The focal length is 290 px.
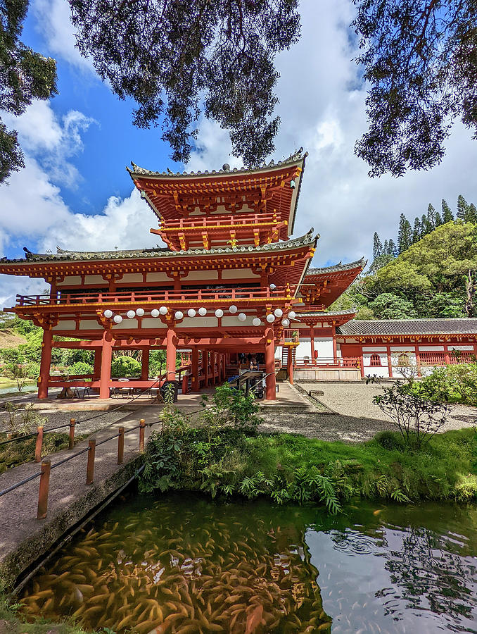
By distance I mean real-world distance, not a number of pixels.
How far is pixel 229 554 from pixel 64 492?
111 inches

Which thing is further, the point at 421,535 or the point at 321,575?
the point at 421,535

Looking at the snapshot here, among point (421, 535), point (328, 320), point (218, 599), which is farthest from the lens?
point (328, 320)

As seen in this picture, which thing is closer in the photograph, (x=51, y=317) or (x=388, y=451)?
(x=388, y=451)

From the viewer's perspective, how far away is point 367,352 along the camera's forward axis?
1030 inches

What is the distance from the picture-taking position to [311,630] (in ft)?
9.73

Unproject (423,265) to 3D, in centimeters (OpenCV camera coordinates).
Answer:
(2618, -720, 4116)

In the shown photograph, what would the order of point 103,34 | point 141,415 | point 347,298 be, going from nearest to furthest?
point 103,34, point 141,415, point 347,298

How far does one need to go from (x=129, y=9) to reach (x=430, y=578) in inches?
394

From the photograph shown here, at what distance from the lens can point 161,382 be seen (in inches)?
482

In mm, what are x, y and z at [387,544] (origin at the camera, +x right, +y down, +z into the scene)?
(2198, 3362, 4305)

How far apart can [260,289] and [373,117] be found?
22.9 ft

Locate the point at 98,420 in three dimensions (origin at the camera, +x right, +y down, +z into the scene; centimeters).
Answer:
(-469, 346, 980)

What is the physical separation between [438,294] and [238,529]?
1790 inches

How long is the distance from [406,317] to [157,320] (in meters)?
37.4

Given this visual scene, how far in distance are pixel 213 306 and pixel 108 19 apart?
866 centimetres

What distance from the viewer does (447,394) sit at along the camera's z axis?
42.9 feet

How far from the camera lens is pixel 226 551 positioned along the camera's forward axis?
4.12 meters

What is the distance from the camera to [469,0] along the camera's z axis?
4.32 meters

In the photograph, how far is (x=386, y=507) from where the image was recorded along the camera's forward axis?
17.5 feet

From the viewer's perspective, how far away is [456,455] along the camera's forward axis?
6566 mm

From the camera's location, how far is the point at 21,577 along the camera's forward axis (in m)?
3.40

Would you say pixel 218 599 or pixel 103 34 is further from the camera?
pixel 103 34
